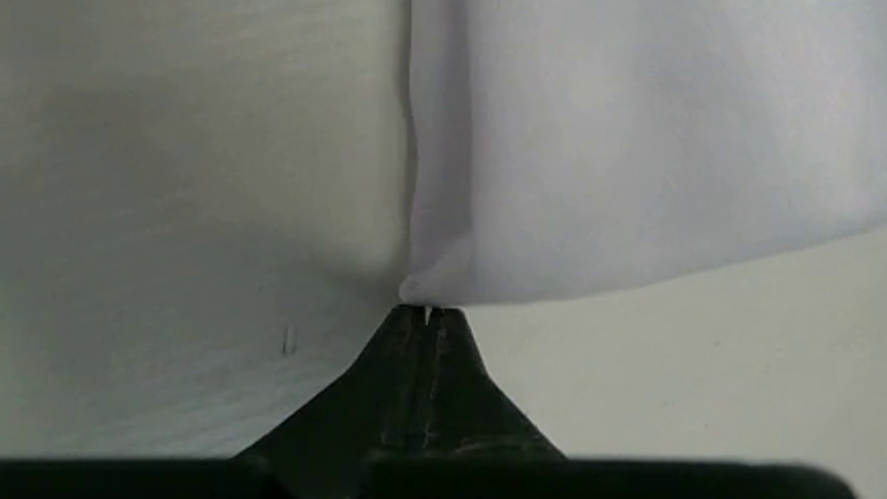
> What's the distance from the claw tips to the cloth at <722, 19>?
7.3 centimetres
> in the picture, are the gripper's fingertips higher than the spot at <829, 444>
yes
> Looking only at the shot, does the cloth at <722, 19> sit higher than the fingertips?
yes
